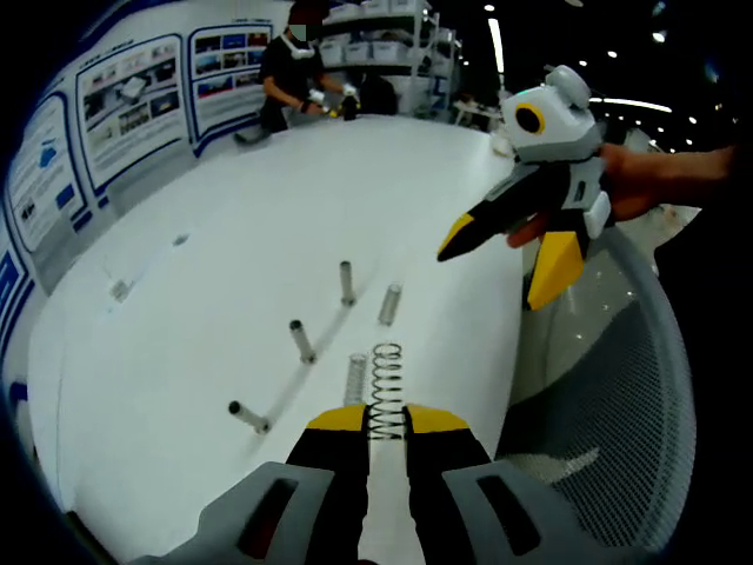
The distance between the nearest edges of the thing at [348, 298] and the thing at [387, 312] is 3 centimetres.
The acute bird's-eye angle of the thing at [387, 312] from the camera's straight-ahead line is 16 degrees.
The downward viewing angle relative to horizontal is 45 degrees.
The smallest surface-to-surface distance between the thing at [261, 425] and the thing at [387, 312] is 16 centimetres.
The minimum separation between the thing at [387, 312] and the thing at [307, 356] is 8 centimetres.
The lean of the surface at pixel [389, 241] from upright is 90 degrees.
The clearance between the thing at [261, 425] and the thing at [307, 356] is 7 centimetres.
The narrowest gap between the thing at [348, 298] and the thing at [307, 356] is 7 centimetres.
